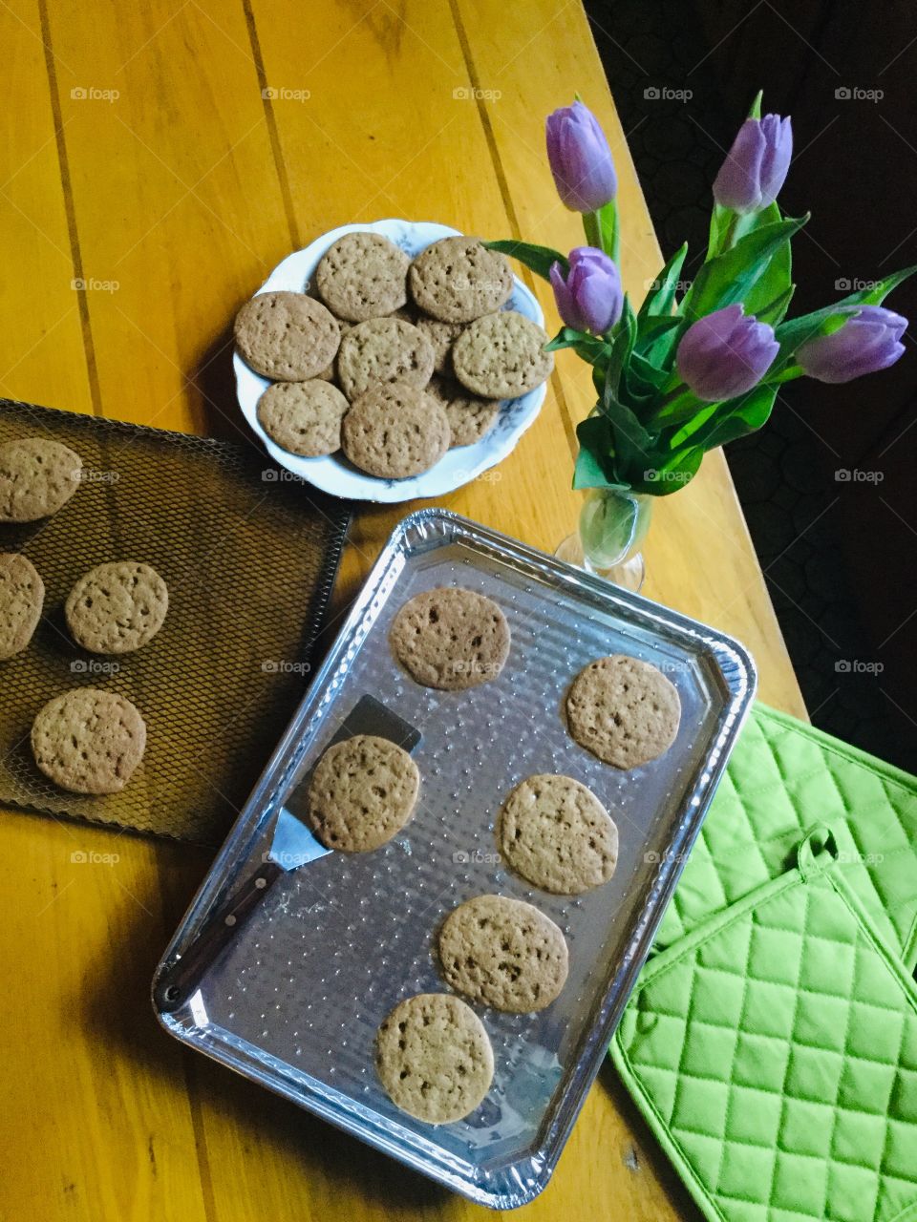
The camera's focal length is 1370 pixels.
Determine the length of the metal spatula. Approx. 24.6 cm
the disposable foil tray, width Approx. 28.0 cm
The disposable foil tray: how long? Approx. 39.8 cm
Jaw opening for the glass vase? Approx. 6.1 cm
From the camera, how far is the round cookie located at (504, 955)? Approx. 88.7 cm
How wide do my fingers need to spread to hold the round cookie located at (504, 955)? Approx. 8.7 cm
